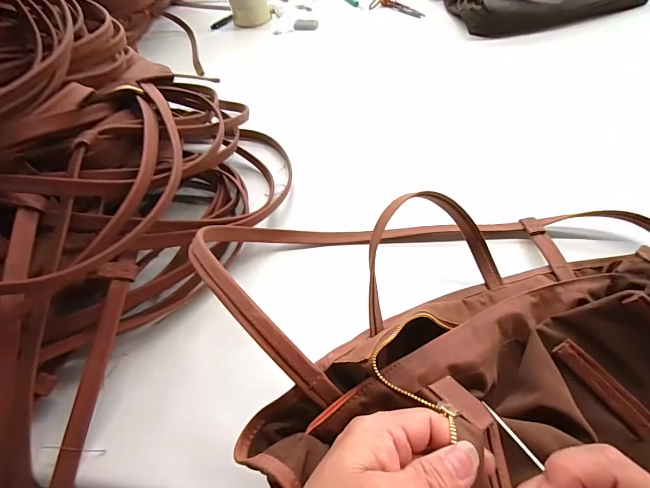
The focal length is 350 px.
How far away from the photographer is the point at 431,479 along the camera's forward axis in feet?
0.51

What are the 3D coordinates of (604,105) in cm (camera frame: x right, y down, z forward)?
(52.7, -26.1, 66.2)

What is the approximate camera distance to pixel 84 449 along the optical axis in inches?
11.29

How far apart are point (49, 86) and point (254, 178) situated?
0.816 feet

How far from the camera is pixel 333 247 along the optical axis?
17.48 inches

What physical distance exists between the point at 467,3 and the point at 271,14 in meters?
0.46

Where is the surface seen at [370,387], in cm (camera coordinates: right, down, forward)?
(3.1, 9.7, 23.6)

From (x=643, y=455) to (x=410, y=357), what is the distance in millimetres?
162

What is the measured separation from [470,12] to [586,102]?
290 mm

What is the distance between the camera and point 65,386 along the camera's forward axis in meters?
0.32

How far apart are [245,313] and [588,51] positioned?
84.8cm

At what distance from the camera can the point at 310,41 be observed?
80.6 centimetres

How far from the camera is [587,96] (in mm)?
681

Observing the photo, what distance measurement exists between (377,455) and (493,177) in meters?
0.74

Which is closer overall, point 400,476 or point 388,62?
point 400,476

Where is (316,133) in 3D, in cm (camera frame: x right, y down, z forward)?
(-1.8, -24.6, 78.5)

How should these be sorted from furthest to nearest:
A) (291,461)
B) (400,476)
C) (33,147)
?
(33,147) → (291,461) → (400,476)

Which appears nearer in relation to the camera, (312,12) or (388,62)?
(388,62)

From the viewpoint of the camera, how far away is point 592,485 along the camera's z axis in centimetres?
15.4

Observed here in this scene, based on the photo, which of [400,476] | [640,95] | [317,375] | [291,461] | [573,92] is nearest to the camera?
[400,476]

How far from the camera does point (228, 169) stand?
1.597ft

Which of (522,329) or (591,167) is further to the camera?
(591,167)

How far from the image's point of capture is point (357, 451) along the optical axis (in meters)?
0.16
